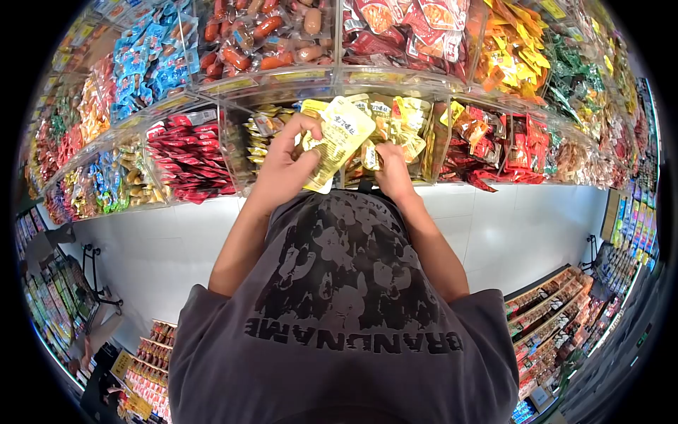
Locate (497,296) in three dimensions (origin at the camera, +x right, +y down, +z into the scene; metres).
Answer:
(0.245, 0.133, 0.261)

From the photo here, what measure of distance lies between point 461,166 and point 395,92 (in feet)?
0.899

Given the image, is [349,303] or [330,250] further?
[330,250]

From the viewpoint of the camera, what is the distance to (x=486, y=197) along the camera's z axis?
160.9 centimetres

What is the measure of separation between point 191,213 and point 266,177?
5.073 feet

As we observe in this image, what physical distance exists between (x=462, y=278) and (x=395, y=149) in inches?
11.85

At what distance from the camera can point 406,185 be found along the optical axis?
43.0 cm

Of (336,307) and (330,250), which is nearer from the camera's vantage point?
(336,307)

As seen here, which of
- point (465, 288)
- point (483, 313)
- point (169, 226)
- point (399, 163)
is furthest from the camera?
point (169, 226)

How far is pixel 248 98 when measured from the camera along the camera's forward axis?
1.350 feet

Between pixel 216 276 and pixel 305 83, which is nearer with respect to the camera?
pixel 216 276

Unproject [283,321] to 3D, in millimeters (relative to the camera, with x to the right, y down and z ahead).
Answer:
(-59, 107, 188)

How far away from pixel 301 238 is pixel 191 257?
1.787 metres

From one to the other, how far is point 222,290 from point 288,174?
0.223 metres

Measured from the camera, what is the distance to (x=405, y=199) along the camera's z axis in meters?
0.419

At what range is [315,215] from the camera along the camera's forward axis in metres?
0.335

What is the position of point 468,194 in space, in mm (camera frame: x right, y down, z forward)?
(1058, -151, 1607)

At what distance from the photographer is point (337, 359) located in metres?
0.157

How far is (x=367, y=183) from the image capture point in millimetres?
485

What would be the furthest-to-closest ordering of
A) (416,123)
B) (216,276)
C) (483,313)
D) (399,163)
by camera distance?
1. (416,123)
2. (399,163)
3. (216,276)
4. (483,313)

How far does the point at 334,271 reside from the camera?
0.259 m

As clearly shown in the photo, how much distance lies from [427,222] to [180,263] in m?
2.017

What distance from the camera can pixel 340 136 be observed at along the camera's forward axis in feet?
0.882
